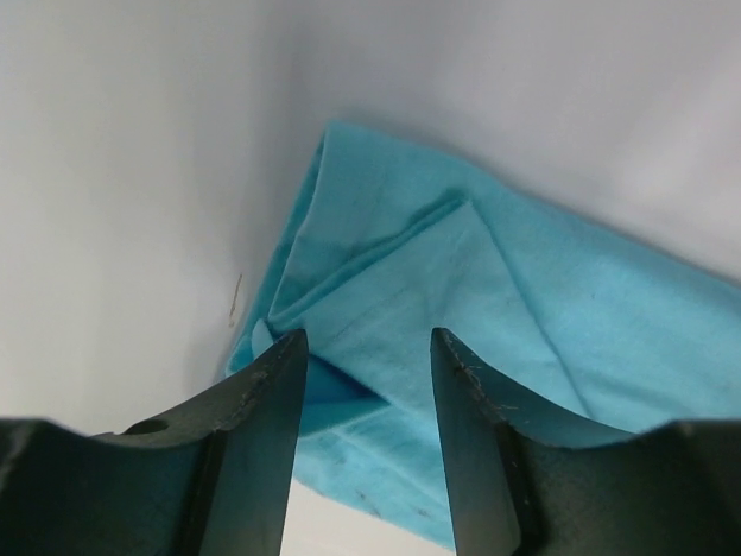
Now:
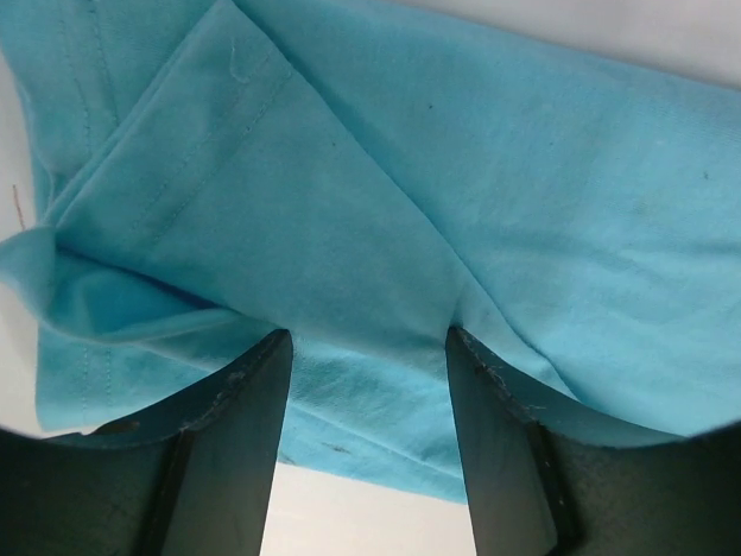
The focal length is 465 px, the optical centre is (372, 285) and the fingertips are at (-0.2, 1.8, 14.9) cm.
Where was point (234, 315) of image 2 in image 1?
[387, 404]
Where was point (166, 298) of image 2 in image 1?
[343, 388]
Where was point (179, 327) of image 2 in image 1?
[348, 412]
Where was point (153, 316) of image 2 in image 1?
[331, 397]
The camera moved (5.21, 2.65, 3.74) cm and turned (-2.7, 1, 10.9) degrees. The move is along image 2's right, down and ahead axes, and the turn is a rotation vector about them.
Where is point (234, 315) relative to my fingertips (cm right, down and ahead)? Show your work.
Same point in image 1: (387, 404)
Lens distortion: small
With the camera's turn undone = (387, 404) rotated by (2.7, -1, -10.9) degrees = (399, 377)
Disparity in x = 399 - 234 = 165 px
Pixels from centre = 399 - 372 = 27 px
Depth = (focal length * move right - pixels from centre * move ahead) / disparity = (465 * 5.21 - 27 * 3.74) / 165 = (2422.65 - 100.98) / 165 = 2321.67 / 165 = 14.1 cm
Right of the camera = (x - centre x) * depth / focal length = (234 - 372) * 14.1 / 465 = -4.2 cm
Down from the camera = (y - centre y) * depth / focal length = (315 - 285) * 14.1 / 465 = 0.9 cm
Offset = (right, down, depth) - fingertips = (-4.2, 0.9, 14.1) - (-0.2, 1.8, 14.9) = (-4.0, -0.9, -0.8) cm
Is that point where the fingertips would close? maybe
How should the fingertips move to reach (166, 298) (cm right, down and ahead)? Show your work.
Same point in image 1: (343, 388)
Lens distortion: small
With the camera's turn undone = (343, 388) rotated by (2.7, -1, -10.9) degrees = (353, 370)
Disparity in x = 353 - 166 = 187 px
Pixels from centre = 353 - 372 = -19 px
Depth = (focal length * move right - pixels from centre * move ahead) / disparity = (465 * 5.21 - (-19) * 3.74) / 187 = (2422.65 - (-71.06)) / 187 = 2493.71 / 187 = 13.3 cm
Right of the camera = (x - centre x) * depth / focal length = (166 - 372) * 13.3 / 465 = -5.9 cm
Down from the camera = (y - centre y) * depth / focal length = (298 - 285) * 13.3 / 465 = 0.4 cm
Offset = (right, down, depth) - fingertips = (-5.9, 0.4, 13.3) - (-0.2, 1.8, 14.9) = (-5.7, -1.4, -1.6) cm
Is that point where the fingertips would close? no
